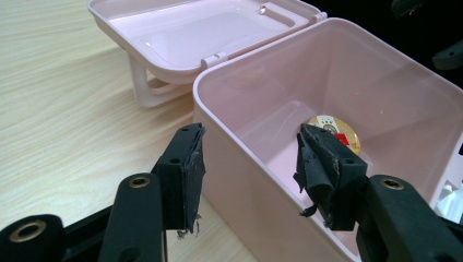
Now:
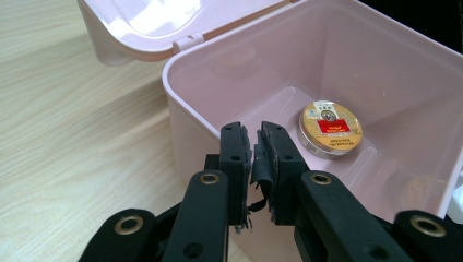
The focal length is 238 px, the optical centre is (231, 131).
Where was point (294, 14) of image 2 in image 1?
[304, 37]
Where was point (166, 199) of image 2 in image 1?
hidden
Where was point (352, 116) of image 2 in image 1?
[351, 131]
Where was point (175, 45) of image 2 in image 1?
[203, 62]
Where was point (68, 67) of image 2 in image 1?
[88, 69]
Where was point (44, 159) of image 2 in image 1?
[66, 156]
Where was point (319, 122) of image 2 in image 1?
hidden
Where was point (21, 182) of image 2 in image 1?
[45, 176]
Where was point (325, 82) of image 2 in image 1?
[328, 98]
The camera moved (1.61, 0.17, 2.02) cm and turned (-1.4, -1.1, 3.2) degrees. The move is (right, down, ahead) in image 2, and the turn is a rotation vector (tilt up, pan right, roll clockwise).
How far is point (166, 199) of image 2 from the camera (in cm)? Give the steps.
Match in image 1: hidden, so can't triangulate
Depth ≈ 21.9 cm
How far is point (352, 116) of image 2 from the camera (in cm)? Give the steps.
Match in image 1: (351, 131)
Lens distortion: small
Without the rotation = (351, 131) rotated by (1.4, 1.1, -3.2) degrees = (357, 118)
Disparity in x = 357 - 352 = 5 px, too small to triangulate
Depth ≈ 28.1 cm
